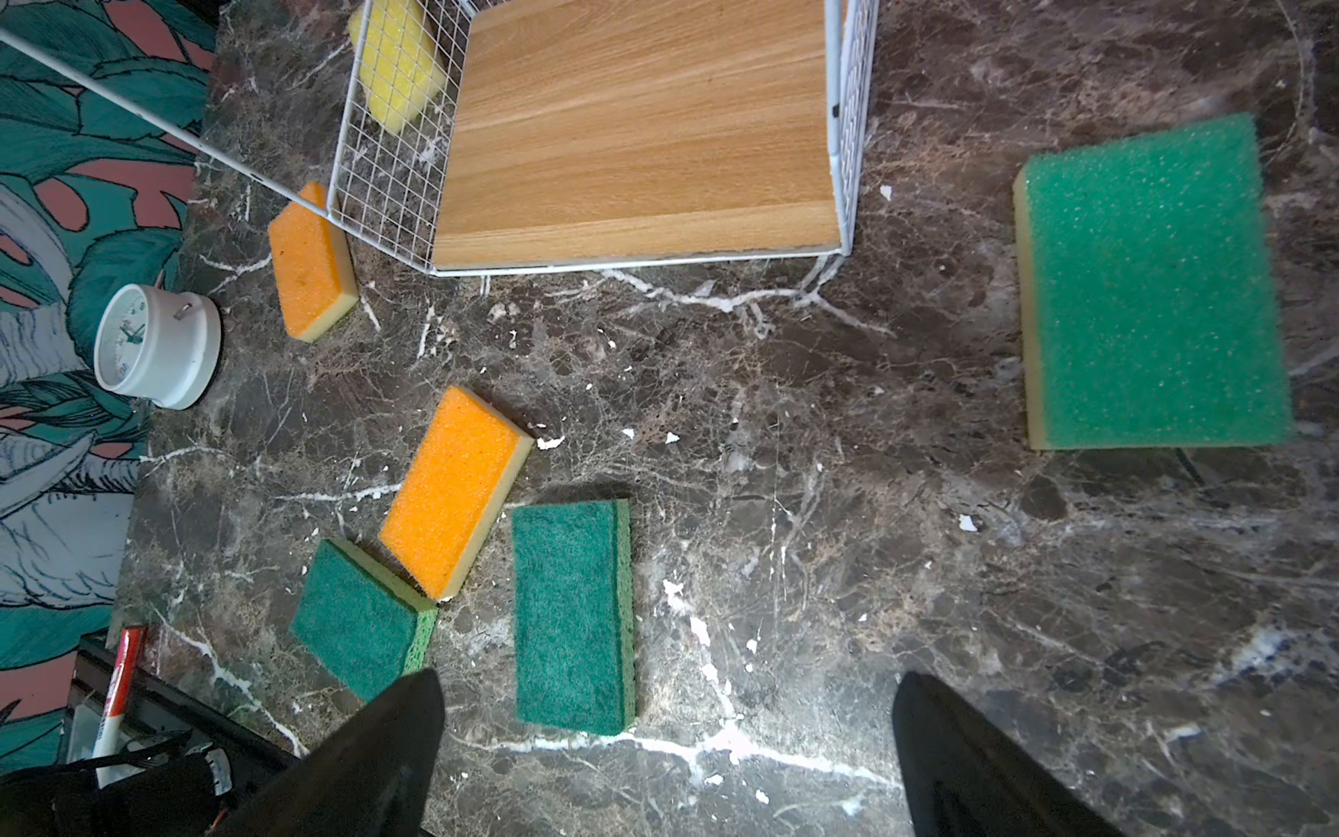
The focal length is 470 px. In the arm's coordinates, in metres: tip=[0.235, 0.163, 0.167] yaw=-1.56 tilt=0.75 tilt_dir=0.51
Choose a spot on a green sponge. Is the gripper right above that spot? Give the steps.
Green sponge: pixel (1153, 290)
Where the gripper would land: (793, 592)
Error right in the image ≈ 0.145 m
Error up in the image ≈ 0.117 m
Image right, in the arm's axes = (cos(yaw), sin(yaw)) = (cos(-1.56), sin(-1.56)) = (0.011, -1.000)
Image up, in the arm's axes = (-sin(yaw), cos(yaw)) = (1.000, 0.011)
Move = error right * image right + error up * image up = 0.145 * (0.011, -1.000) + 0.117 * (1.000, 0.011) = (0.119, -0.144) m
Goal = tip + move = (0.235, 0.163) + (0.119, -0.144) = (0.354, 0.019) m
Length of the move = sqrt(0.119^2 + (-0.144)^2) = 0.187 m
Lined up (within 0.02 m)? 0.187 >= 0.02, so no
